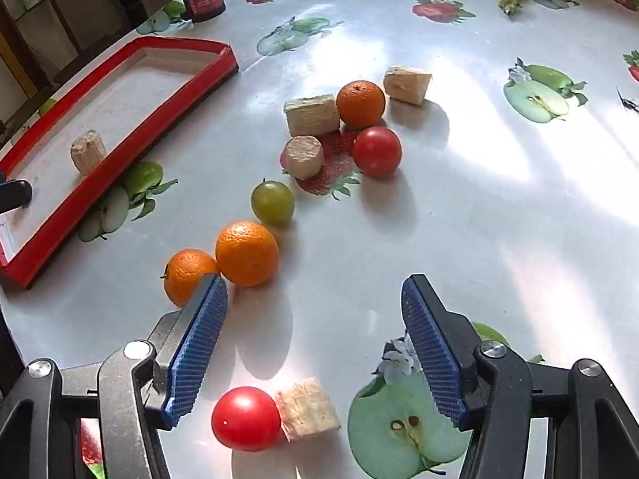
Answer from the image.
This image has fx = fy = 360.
(1) When the beige chunk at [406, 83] is pulled away from the red tomato at [246, 417], which side of the beige chunk goes last, right or left?
Solution: Left.
(2) If a background remover erased everything farther away than the nearer of the red tomato at [246, 417] and the beige chunk, would the red tomato at [246, 417] be erased?
Solution: No.
(3) With the photo rotated by two full turns, is the beige chunk to the right or left of the green tomato at [272, 198]?
Solution: Right.
(4) In a depth map where nearer surfaces are rendered brighter, which of the red tomato at [246, 417] or the green tomato at [272, 198] would appear darker?
Solution: The green tomato.
